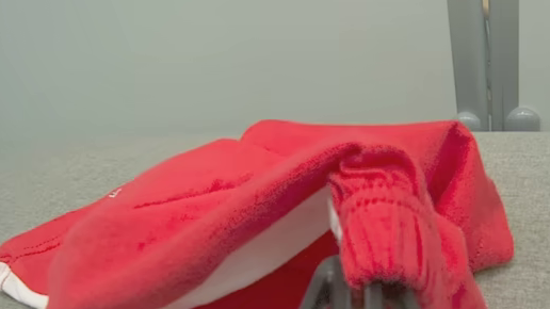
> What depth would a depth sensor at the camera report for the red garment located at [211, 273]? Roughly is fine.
around 0.13 meters
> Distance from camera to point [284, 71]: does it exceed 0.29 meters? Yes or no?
yes
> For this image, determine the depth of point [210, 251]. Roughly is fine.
around 0.12 meters
